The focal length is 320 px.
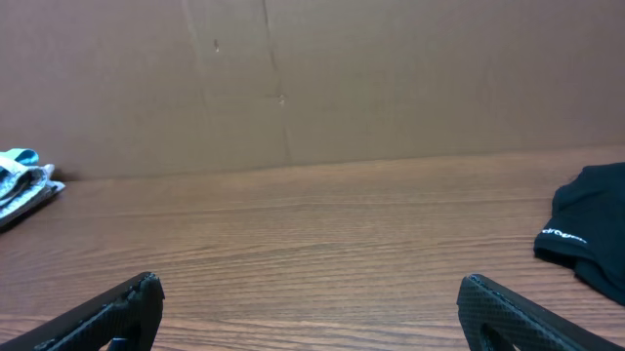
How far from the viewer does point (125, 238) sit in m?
0.489

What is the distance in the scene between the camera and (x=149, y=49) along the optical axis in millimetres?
590

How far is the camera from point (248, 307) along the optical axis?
1.095ft

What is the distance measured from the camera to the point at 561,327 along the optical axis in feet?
0.201

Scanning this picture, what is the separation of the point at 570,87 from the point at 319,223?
481 millimetres

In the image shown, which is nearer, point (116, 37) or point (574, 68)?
point (574, 68)

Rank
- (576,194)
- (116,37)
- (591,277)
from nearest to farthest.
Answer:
(591,277) < (576,194) < (116,37)

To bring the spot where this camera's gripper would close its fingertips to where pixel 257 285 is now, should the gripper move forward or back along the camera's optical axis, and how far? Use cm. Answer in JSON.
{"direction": "forward", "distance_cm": 26.7}

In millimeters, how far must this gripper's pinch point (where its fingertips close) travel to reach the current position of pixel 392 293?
260

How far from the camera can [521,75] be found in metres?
0.529

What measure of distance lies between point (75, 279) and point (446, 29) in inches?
26.01

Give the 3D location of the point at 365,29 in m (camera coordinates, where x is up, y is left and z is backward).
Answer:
(0.244, -0.094, -0.532)

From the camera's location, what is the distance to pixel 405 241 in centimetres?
39.7

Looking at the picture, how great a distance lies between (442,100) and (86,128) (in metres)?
0.736

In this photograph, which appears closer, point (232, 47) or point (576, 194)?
point (576, 194)

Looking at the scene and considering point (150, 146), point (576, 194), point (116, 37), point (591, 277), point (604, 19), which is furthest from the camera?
point (150, 146)

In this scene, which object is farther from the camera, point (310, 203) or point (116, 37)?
point (116, 37)

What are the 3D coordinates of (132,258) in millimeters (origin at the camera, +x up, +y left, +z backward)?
(-118, 247, -438)

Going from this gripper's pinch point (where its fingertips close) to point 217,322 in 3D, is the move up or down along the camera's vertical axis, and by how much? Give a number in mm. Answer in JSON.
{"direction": "down", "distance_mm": 116}

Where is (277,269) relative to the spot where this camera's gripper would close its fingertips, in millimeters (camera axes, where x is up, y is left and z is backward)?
(-80, 38, -287)

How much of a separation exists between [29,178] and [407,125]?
2.414 ft

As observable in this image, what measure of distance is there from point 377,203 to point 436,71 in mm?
256

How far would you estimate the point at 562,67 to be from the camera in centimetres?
51.6

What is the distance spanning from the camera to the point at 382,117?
0.592 metres

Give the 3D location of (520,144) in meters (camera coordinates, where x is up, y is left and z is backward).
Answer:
(0.054, -0.387, -0.578)

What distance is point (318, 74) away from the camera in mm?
574

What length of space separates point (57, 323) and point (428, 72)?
586mm
